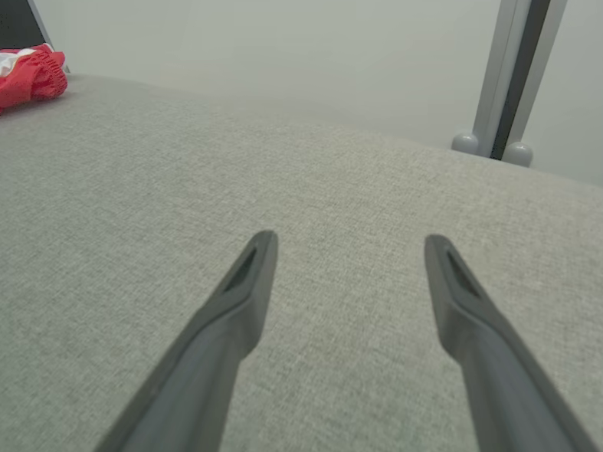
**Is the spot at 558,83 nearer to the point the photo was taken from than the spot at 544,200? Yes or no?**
no

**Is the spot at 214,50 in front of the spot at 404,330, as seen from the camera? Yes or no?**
no

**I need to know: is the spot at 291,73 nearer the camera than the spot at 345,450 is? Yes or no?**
no

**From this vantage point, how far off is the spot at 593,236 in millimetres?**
187 millimetres

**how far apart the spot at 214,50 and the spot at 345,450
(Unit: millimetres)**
721 millimetres

